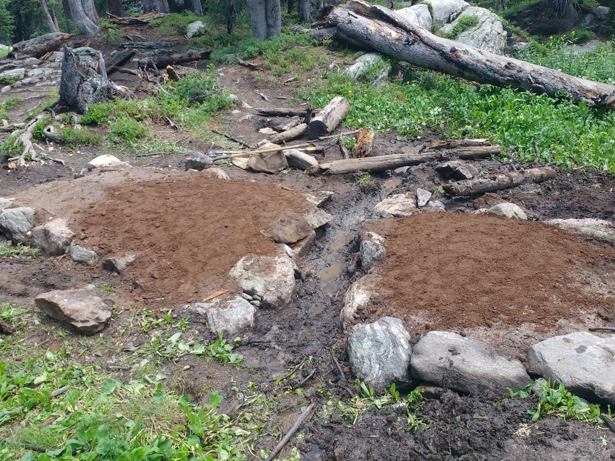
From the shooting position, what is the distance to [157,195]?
5.98 metres

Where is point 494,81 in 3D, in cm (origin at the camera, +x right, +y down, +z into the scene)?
(431, -344, 1002)

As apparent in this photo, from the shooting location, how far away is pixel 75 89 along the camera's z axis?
9241 millimetres

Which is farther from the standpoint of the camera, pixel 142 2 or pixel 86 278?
pixel 142 2

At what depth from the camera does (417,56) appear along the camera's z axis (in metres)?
11.2

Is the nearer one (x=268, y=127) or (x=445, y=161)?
(x=445, y=161)

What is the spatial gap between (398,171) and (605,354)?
15.8 ft

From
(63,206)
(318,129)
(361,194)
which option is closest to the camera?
(63,206)

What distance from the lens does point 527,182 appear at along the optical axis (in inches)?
263

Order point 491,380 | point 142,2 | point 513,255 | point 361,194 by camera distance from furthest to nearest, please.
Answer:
point 142,2 → point 361,194 → point 513,255 → point 491,380

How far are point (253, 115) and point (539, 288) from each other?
7.53 m

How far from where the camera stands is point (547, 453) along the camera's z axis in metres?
2.64

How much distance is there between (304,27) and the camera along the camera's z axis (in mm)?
15251

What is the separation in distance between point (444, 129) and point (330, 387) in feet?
21.8

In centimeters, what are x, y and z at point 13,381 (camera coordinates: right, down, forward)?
(-222, 114, 346)

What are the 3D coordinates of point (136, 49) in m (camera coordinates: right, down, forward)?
(-5.25, -5.58, 13.90)

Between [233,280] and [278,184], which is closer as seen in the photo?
[233,280]

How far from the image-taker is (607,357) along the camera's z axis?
121 inches

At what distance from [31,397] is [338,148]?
21.4 feet

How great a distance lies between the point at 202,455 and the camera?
2900 millimetres

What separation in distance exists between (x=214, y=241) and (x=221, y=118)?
5461mm

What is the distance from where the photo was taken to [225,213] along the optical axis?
5586 mm

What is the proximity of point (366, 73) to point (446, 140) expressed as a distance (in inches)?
169
